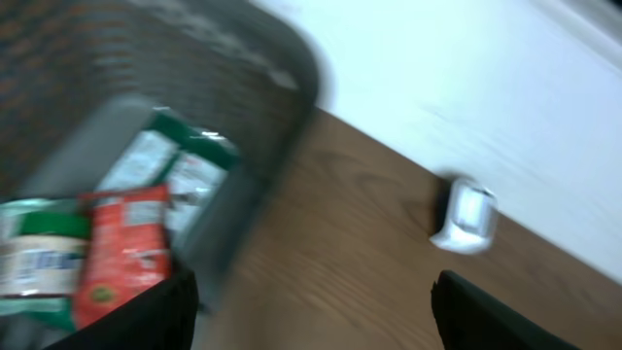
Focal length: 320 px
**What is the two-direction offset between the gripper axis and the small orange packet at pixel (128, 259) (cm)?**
22.2 centimeters to the left, 18.4 centimeters down

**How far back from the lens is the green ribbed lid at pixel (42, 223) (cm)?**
~37.4 centimeters

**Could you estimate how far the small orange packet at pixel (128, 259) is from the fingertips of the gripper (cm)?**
~36.4 centimeters

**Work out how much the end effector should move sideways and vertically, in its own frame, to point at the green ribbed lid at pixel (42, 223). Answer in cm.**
32.6 centimeters to the left, 14.4 centimeters down

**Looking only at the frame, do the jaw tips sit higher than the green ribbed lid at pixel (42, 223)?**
no

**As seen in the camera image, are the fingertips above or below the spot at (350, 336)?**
above

